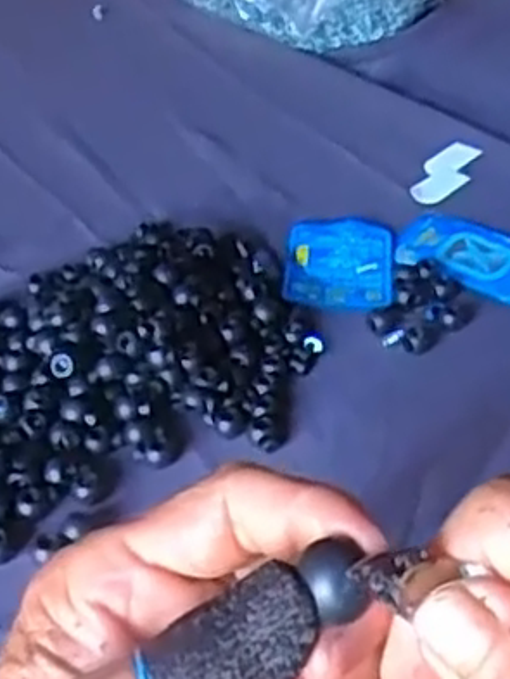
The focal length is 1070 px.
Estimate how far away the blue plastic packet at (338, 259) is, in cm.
66.5
